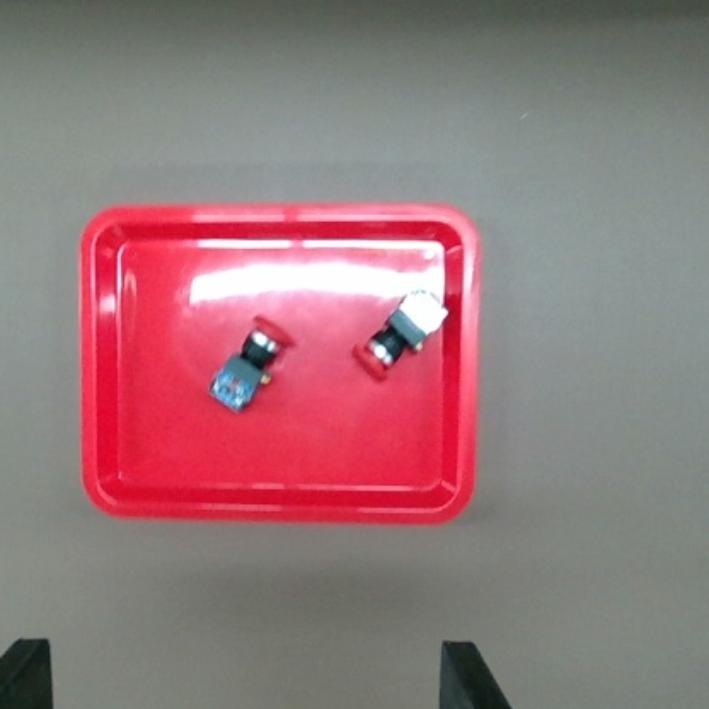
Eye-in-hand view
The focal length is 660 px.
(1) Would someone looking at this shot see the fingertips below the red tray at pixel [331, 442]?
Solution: Yes.
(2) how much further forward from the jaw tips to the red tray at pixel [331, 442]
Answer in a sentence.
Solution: It's 41.8 cm.
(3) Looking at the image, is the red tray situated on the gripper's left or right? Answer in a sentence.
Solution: That's right.
